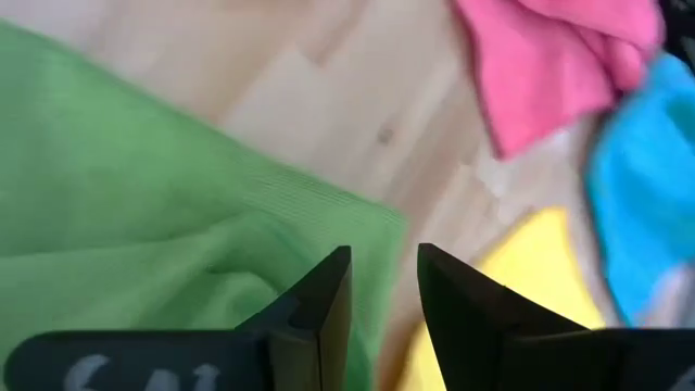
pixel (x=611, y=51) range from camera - 294 millimetres
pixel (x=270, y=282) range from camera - 160 millimetres
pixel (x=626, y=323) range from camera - 333 millimetres
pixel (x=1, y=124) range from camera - 119 millimetres
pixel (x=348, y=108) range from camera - 194 millimetres
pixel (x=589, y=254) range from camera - 309 millimetres
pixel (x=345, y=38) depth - 194 millimetres
